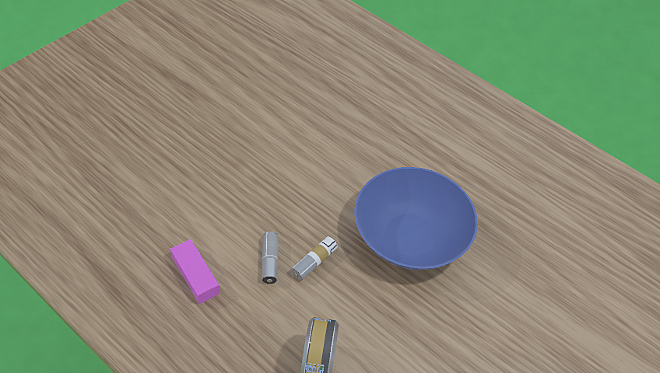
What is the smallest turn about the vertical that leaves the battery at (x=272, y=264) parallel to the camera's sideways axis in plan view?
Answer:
88 degrees
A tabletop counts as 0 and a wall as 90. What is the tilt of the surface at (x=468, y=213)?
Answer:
66 degrees
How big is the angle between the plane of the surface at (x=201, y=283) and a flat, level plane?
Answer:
0 degrees
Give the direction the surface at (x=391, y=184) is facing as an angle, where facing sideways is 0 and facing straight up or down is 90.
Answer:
32 degrees
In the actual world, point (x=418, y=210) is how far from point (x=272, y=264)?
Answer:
23.0 centimeters
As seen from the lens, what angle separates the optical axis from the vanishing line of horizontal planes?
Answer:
53 degrees
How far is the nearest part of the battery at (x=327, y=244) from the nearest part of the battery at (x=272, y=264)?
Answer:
1.7 centimeters
